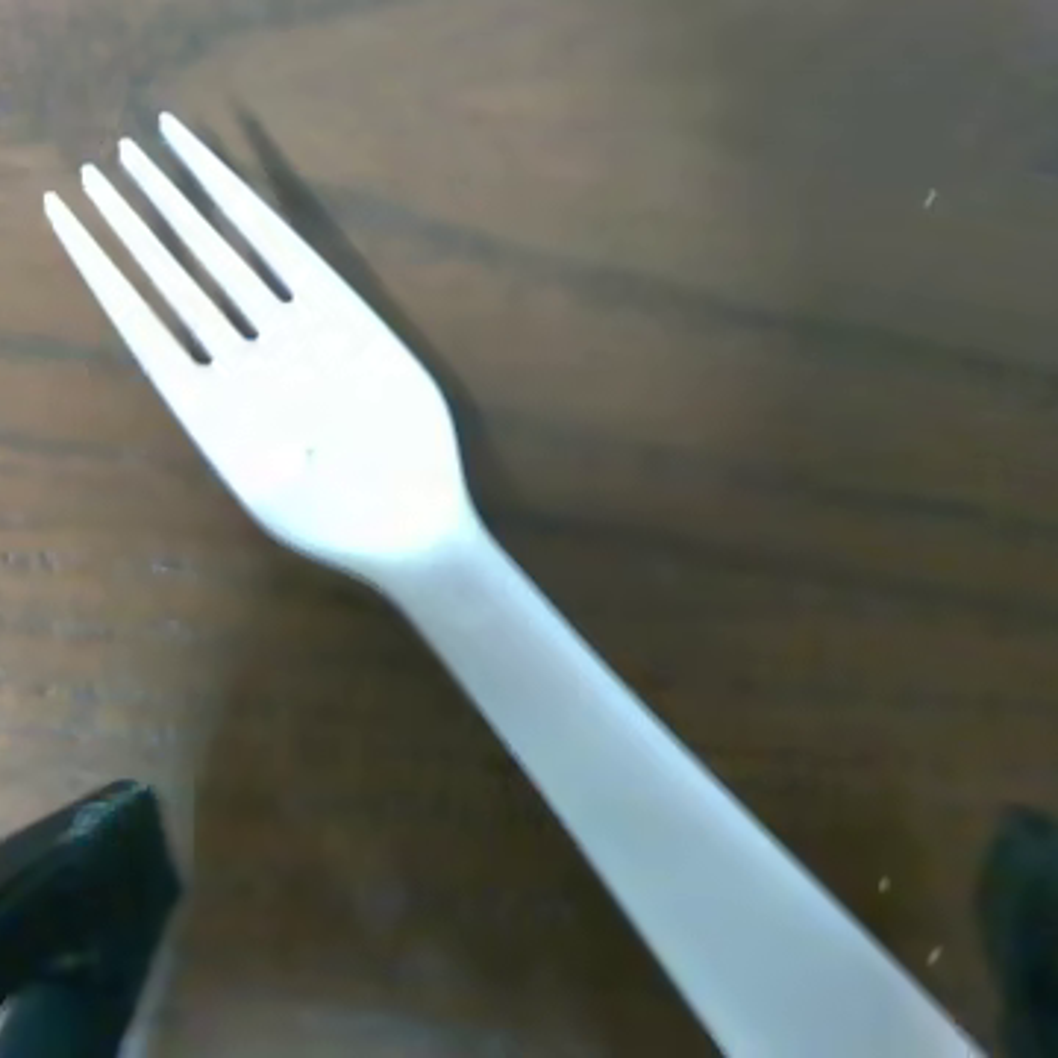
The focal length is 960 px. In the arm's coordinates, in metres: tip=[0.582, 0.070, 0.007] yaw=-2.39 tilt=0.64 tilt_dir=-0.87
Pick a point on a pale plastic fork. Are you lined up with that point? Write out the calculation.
Pale plastic fork: pixel (312, 407)
Spot straight below the gripper: (556, 857)
Offset right in the image ≈ -0.029 m
Offset up in the image ≈ 0.051 m
Image right, in the arm's axes = (cos(yaw), sin(yaw)) = (cos(-2.39), sin(-2.39)) = (-0.731, -0.683)
Image up, in the arm's axes = (-sin(yaw), cos(yaw)) = (0.683, -0.731)
Move = offset right · image right + offset up · image up = -0.029 · (-0.731, -0.683) + 0.051 · (0.683, -0.731) = (0.056, -0.017) m
Goal = tip + move = (0.582, 0.070) + (0.056, -0.017) = (0.638, 0.053) m
Distance to move = √(0.056² + (-0.017)²) = 0.059 m
Lined up (within 0.02 m)? 0.059 ≥ 0.02, so no
